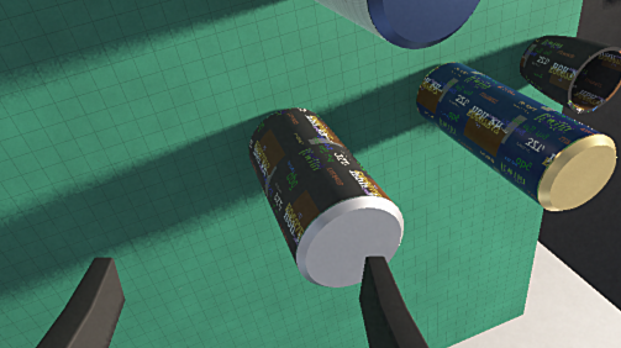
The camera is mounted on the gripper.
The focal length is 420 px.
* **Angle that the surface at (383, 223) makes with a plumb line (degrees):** 90
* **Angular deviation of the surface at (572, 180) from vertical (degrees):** 90
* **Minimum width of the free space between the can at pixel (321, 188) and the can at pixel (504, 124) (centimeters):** 8.0
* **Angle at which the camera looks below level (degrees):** 50
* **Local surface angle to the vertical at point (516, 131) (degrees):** 0
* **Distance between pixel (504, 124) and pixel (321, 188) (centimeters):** 13.0
